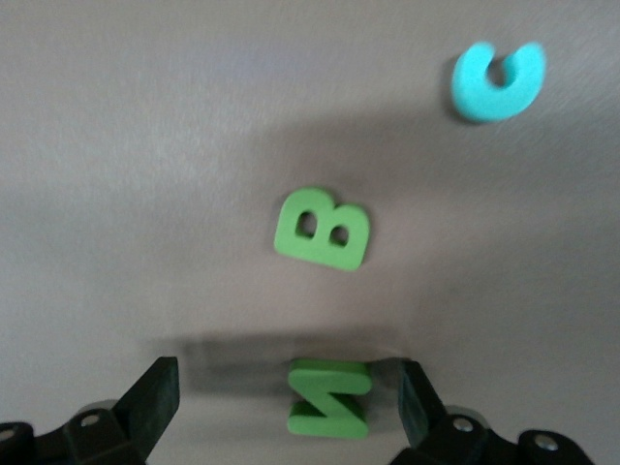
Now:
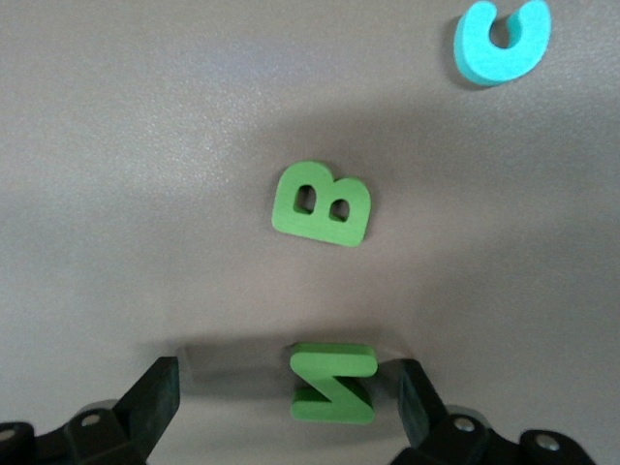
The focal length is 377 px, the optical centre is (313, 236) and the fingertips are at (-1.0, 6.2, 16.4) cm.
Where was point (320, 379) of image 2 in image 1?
[316, 395]
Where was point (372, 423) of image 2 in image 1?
[366, 437]
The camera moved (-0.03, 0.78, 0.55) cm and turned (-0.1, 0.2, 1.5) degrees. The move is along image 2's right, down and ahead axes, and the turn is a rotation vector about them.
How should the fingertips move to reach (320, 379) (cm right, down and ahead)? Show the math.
Same point in image 1: (316, 395)
Lens distortion: small
Corrected for the turn = (316, 395) rotated by (0.1, -0.2, -1.5) degrees = (319, 394)
Parallax in y = 394 - 379 = 15 px
Pixels from centre = 394 - 236 = 158 px
Depth = (focal length · move down - pixels from centre · move ahead) / parallax = (377 · 0.78 - 158 · 0.55) / 15 = (294.06 - 86.9) / 15 = 207.16 / 15 = 13.8 cm
Right of the camera = (x - centre x) · depth / focal length = (320 - 313) · 13.8 / 377 = 0.3 cm
Down from the camera = (y - centre y) · depth / focal length = (379 - 236) · 13.8 / 377 = 5.2 cm
Offset = (right, down, depth) - fingertips = (0.3, 5.2, 13.8) - (-1.0, 6.2, 16.4) = (1.3, -1.0, -2.6) cm
Between the fingers? maybe
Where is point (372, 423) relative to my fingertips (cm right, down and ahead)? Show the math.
Same point in image 1: (366, 437)
Lens distortion: small
Corrected for the turn = (366, 437) rotated by (0.1, -0.2, -1.5) degrees = (370, 435)
Parallax in y = 435 - 423 = 12 px
Pixels from centre = 435 - 236 = 199 px
Depth = (focal length · move down - pixels from centre · move ahead) / parallax = (377 · 0.78 - 199 · 0.55) / 12 = (294.06 - 109.45) / 12 = 184.61 / 12 = 15.4 cm
Right of the camera = (x - centre x) · depth / focal length = (372 - 313) · 15.4 / 377 = 2.4 cm
Down from the camera = (y - centre y) · depth / focal length = (423 - 236) · 15.4 / 377 = 7.6 cm
Offset = (right, down, depth) - fingertips = (2.4, 7.6, 15.4) - (-1.0, 6.2, 16.4) = (3.4, 1.4, -1.0) cm
Between the fingers? maybe
